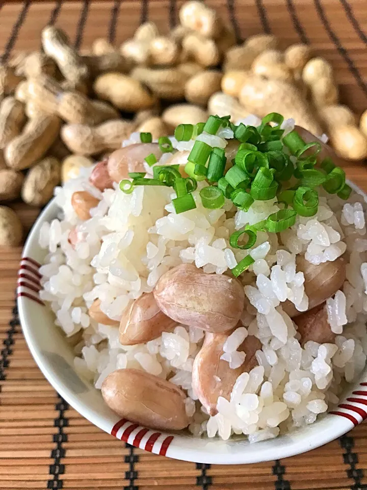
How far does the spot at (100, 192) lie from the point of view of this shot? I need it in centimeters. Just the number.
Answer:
19.0
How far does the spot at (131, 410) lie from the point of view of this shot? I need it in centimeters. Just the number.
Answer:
15.3
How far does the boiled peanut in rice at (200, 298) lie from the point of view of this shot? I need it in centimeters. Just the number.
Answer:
15.0
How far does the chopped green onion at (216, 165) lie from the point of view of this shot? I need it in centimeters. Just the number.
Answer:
16.3
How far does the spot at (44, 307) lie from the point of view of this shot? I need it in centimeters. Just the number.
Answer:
18.0
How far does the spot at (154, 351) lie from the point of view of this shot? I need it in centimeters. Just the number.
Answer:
16.4
